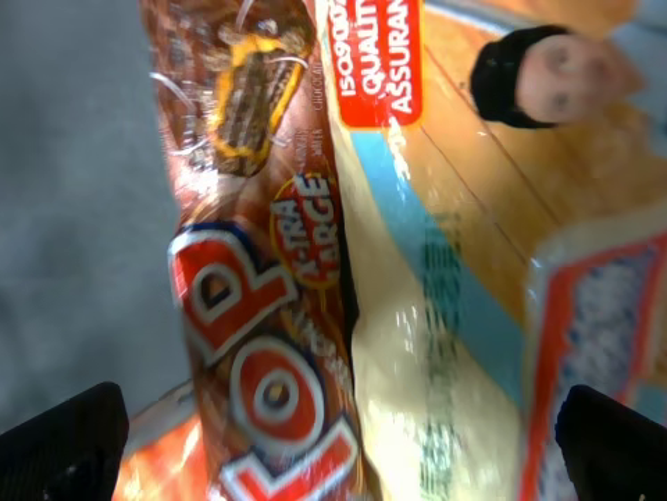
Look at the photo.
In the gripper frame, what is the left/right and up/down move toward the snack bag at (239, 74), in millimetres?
21 mm to the left and 64 mm up
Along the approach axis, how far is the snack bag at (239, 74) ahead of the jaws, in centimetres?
3.3 cm
